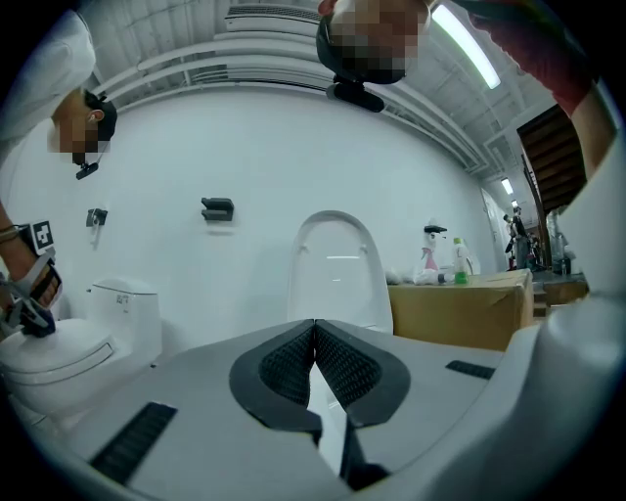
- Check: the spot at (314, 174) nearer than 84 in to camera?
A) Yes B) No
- A
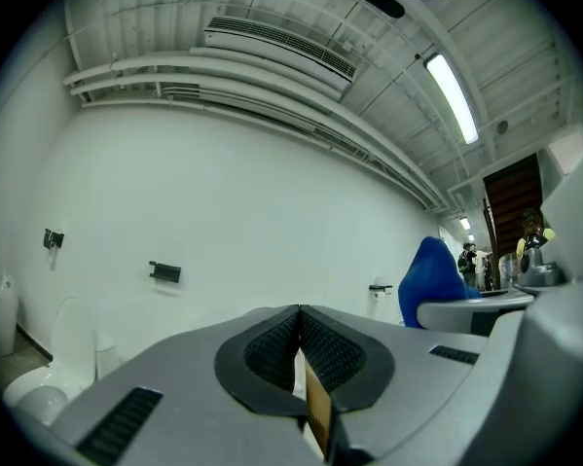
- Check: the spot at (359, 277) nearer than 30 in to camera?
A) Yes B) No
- B
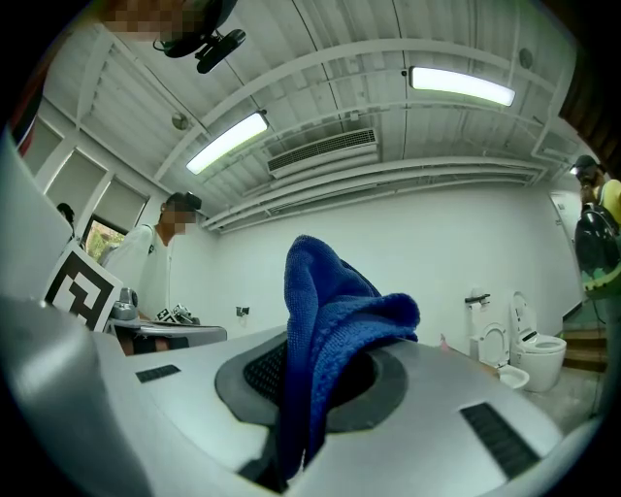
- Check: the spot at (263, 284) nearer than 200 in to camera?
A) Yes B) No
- A
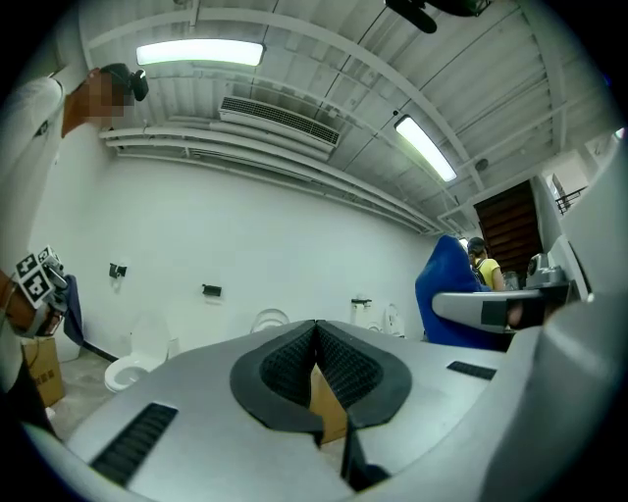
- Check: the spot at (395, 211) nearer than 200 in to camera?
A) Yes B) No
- A
